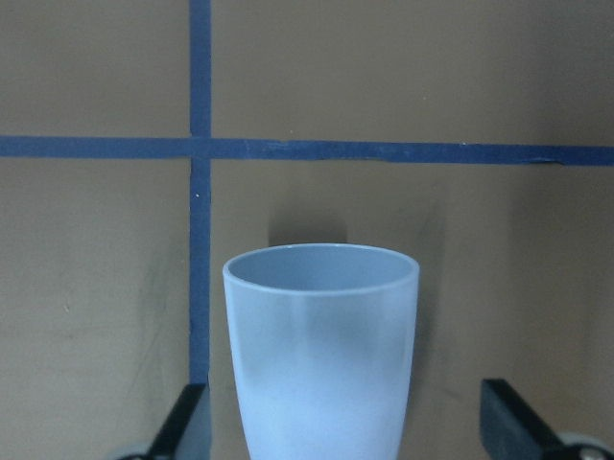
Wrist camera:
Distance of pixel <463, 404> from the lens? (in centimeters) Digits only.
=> 21.6
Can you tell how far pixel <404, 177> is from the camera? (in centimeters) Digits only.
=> 20.5
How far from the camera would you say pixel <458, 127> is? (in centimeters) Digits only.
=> 20.4
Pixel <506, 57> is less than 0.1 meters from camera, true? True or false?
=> false
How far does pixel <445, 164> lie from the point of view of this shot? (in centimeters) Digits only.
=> 20.5
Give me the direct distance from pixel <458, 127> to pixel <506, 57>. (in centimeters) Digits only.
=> 3.8
